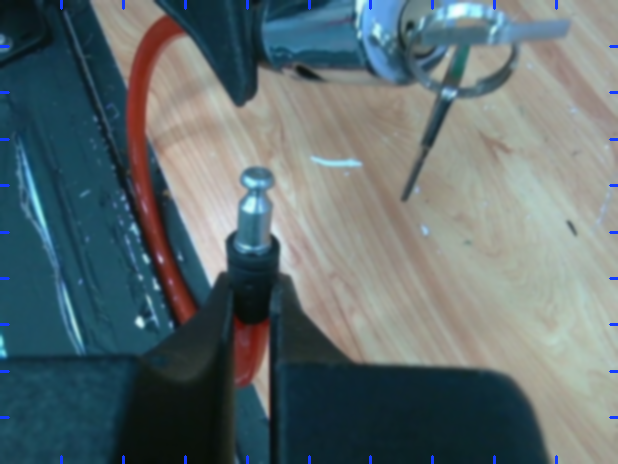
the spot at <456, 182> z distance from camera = 27 centimetres.
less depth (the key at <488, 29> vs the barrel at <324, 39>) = The key.
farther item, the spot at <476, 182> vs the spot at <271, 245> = The spot at <476, 182>.
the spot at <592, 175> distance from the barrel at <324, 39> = 24 centimetres.
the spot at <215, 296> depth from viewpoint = 11 centimetres.
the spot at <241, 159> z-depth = 28 centimetres.
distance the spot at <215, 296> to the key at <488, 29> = 9 centimetres.
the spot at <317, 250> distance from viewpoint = 27 centimetres.
